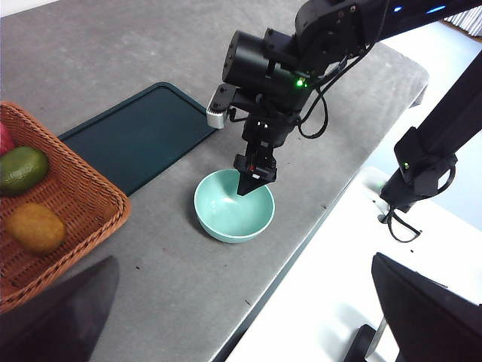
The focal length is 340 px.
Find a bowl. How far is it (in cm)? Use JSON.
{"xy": [227, 219], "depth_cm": 54.3}
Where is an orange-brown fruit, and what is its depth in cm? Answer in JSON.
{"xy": [34, 227], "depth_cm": 42.2}
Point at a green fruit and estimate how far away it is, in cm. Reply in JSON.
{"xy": [22, 170], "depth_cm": 46.5}
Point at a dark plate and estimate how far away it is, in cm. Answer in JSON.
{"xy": [144, 132], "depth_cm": 61.6}
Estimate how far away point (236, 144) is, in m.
0.648
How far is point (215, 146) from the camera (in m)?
0.634
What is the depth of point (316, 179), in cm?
63.5
